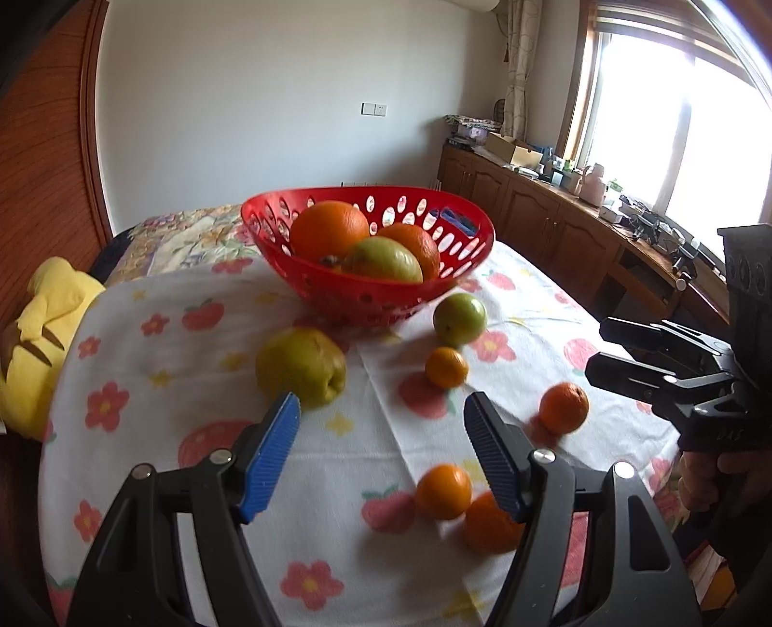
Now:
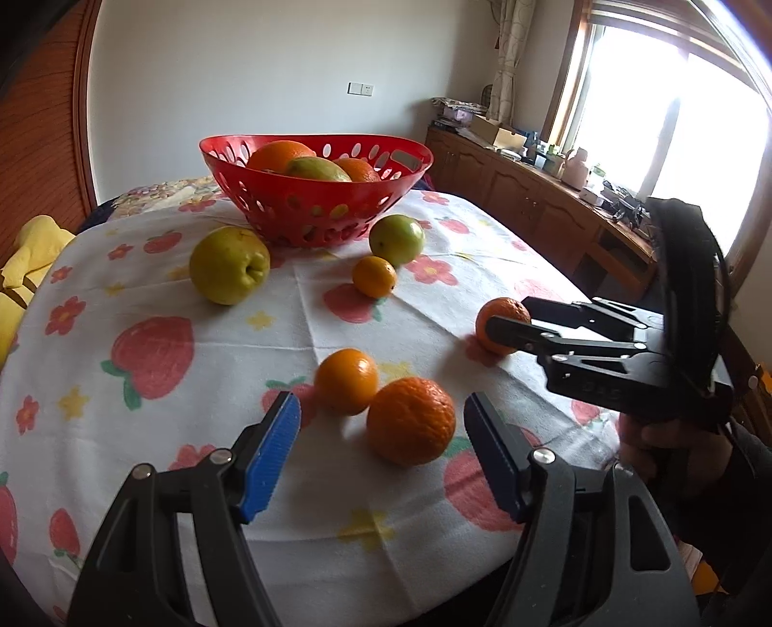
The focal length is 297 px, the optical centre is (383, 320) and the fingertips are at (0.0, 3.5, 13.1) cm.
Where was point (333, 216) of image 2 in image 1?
[403, 306]
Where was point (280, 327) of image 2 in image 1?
[362, 431]
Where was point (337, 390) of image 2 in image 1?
[439, 505]
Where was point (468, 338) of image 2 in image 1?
[532, 421]
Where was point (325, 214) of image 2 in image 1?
[395, 306]
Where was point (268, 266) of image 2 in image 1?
[346, 372]
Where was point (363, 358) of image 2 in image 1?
[456, 470]
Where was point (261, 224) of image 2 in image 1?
[320, 308]
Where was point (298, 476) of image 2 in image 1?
[405, 574]
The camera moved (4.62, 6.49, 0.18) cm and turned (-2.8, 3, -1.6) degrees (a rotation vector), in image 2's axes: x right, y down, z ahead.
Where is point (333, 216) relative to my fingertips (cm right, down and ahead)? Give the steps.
Match in image 1: (403, 306)
Lens distortion: too large to triangulate
Depth by eye ≈ 23.5 cm
Right of the camera ≈ -4.2 cm
Down from the camera ≈ -8.7 cm
From the fingertips = (right, down, depth) - fingertips = (-4.2, -8.7, 23.5) - (0.0, 3.5, 13.1) = (-4.2, -12.2, 10.4) cm
Would the fingertips close on that exact spot? no
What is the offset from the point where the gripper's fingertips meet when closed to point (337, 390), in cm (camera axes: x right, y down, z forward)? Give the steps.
Match in image 1: (439, 505)
Lens distortion: too large to triangulate
Depth by eye ≈ 14.7 cm
Right of the camera ≈ -2.4 cm
Down from the camera ≈ 3.6 cm
From the fingertips = (right, down, depth) - fingertips = (-2.4, 3.6, 14.7) - (0.0, 3.5, 13.1) = (-2.4, 0.1, 1.6) cm
Would the fingertips close on that exact spot? no
